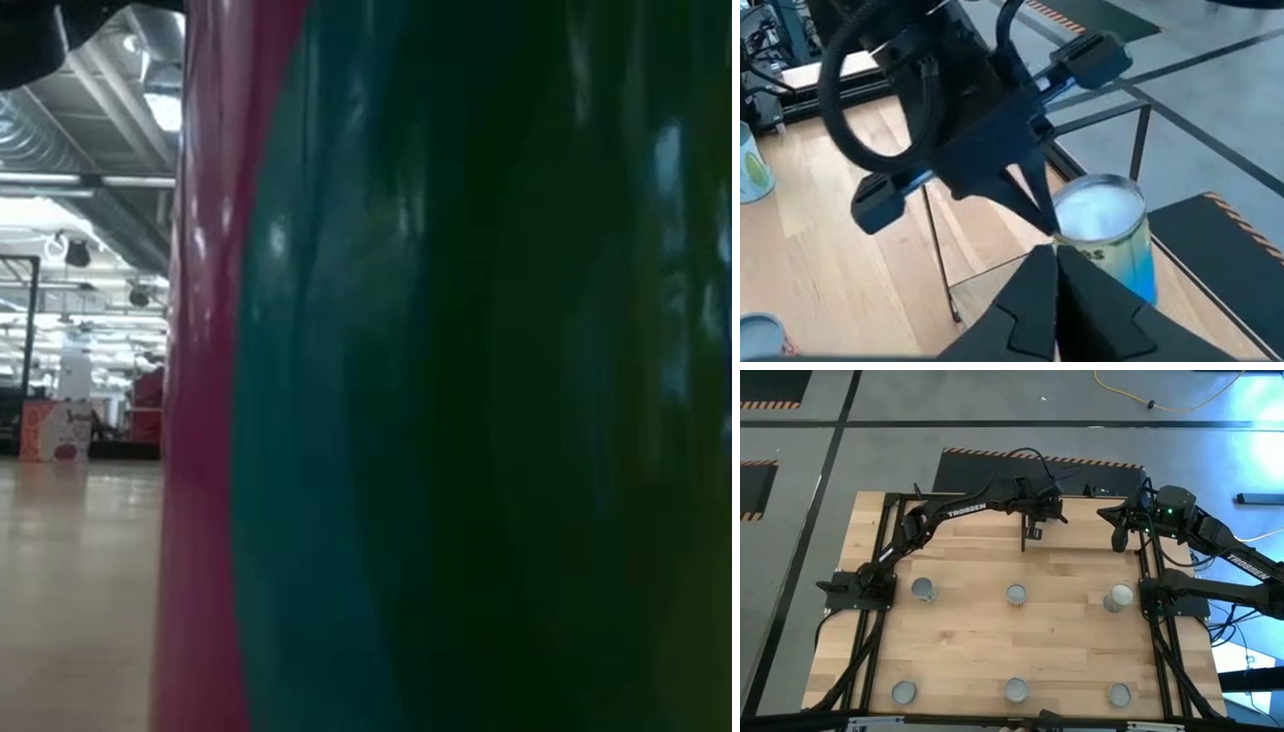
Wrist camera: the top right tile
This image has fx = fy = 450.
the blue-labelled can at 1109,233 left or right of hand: right
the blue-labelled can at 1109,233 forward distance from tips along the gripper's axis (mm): 172
